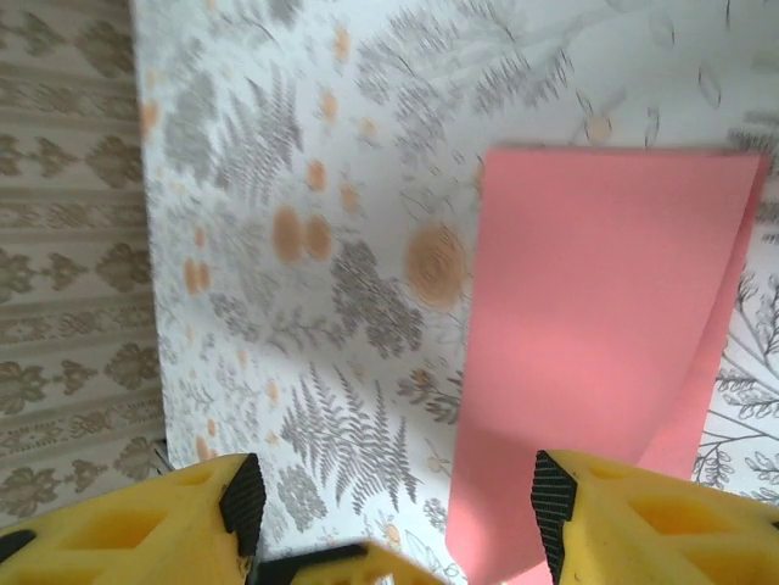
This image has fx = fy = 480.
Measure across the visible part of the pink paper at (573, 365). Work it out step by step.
Physical size ≈ 10.0 cm
Edges: (467, 354), (712, 380)
Apparent size = √((712 − 467)² + (380 − 354)²) = 246 px
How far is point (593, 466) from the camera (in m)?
0.081
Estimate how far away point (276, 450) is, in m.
0.395
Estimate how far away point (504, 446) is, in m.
0.216
